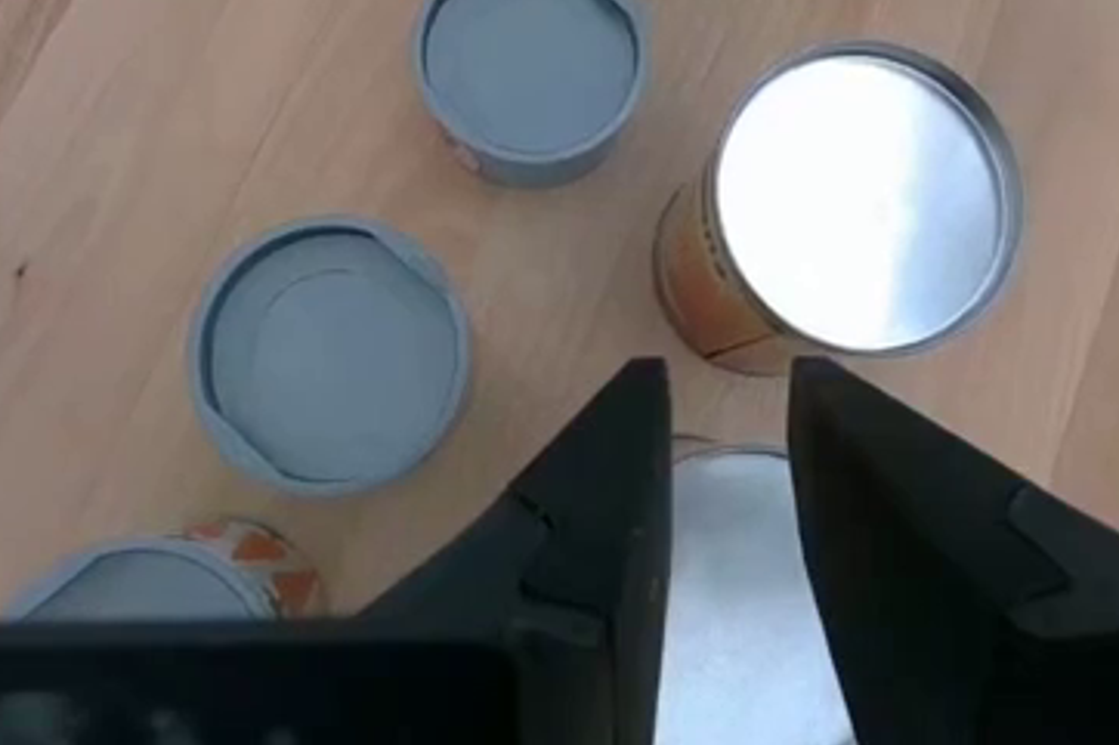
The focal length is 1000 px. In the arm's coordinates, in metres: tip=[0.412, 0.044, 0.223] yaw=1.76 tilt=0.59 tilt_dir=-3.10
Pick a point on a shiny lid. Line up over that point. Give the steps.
Shiny lid: at (752, 727)
Where the gripper would land: (616, 451)
Error right in the picture ≈ 0.018 m
Error up in the picture ≈ -0.054 m
Picture right, in the arm's axes = (cos(yaw), sin(yaw)) = (cos(1.76), sin(1.76)) = (-0.188, 0.982)
Picture up, in the arm's axes = (-sin(yaw), cos(yaw)) = (-0.982, -0.188)
Move = error right * picture right + error up * picture up = 0.018 * (-0.188, 0.982) + (-0.054) * (-0.982, -0.188) = (0.050, 0.028) m
Goal = tip + move = (0.412, 0.044) + (0.050, 0.028) = (0.462, 0.072) m
Length of the move = sqrt(0.050^2 + 0.028^2) = 0.057 m
Lined up already (within 0.02 m)? 0.057 >= 0.02, so no
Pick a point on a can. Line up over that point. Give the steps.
Can: at (836, 242)
Where the gripper would land: (616, 451)
Error right in the picture ≈ 0.036 m
Error up in the picture ≈ 0.040 m
Picture right, in the arm's axes = (cos(yaw), sin(yaw)) = (cos(1.76), sin(1.76)) = (-0.188, 0.982)
Picture up, in the arm's axes = (-sin(yaw), cos(yaw)) = (-0.982, -0.188)
Move = error right * picture right + error up * picture up = 0.036 * (-0.188, 0.982) + 0.040 * (-0.982, -0.188) = (-0.046, 0.028) m
Goal = tip + move = (0.412, 0.044) + (-0.046, 0.028) = (0.366, 0.072) m
Length of the move = sqrt((-0.046)^2 + 0.028^2) = 0.054 m
Lined up already (within 0.02 m)? 0.054 >= 0.02, so no
